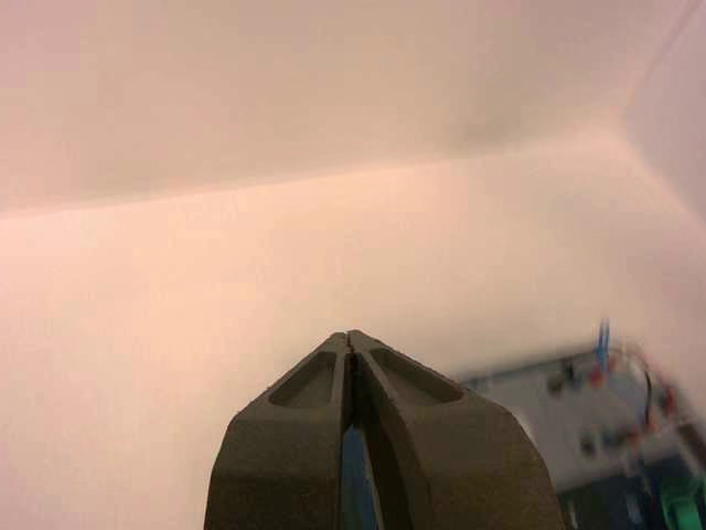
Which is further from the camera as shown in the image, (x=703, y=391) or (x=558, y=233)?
(x=558, y=233)

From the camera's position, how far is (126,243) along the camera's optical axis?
57.0 centimetres

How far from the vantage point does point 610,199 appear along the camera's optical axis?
769 millimetres

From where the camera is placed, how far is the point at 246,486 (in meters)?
0.068

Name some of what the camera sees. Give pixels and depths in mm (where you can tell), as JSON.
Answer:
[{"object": "box", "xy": [556, 414], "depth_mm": 443}, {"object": "green knob", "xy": [690, 509]}, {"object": "pale worktop", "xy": [104, 366], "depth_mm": 477}]

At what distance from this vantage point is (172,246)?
1.899 ft

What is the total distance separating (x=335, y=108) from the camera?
25.14 inches

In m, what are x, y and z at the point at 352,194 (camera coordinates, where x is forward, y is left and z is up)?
(0.683, 0.002, 0.100)

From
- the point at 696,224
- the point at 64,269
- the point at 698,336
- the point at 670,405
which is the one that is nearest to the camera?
the point at 670,405

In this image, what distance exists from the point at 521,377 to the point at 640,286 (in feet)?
1.049

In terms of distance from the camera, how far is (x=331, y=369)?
10.8cm

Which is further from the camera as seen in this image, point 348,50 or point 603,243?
point 603,243

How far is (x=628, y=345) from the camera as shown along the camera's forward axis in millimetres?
609

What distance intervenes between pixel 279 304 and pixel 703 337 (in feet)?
1.756

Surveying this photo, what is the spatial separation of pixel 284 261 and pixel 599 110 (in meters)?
0.619

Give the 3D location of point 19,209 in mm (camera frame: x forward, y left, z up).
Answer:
(574, 425, 71)

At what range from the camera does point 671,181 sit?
2.702 ft

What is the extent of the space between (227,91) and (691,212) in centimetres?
72.0
